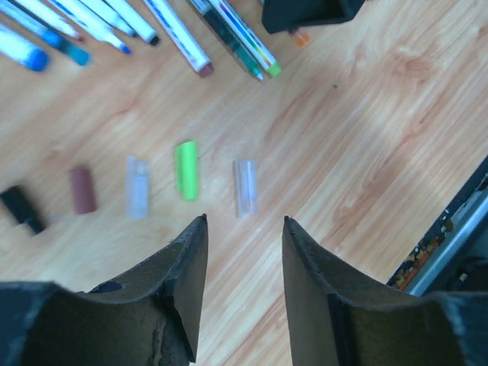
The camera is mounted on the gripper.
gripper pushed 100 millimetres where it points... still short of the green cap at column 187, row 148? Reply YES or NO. NO
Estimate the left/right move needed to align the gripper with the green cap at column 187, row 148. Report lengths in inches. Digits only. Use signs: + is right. -1.6
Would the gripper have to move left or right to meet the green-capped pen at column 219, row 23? left
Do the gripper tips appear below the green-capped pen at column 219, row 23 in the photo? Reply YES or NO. YES
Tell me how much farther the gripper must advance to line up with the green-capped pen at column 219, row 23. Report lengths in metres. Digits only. 0.158
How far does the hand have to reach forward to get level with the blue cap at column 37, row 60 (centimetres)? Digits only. 11.0
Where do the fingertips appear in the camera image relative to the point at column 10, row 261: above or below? above
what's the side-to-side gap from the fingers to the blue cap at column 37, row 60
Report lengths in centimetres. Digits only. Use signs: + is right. -13.2
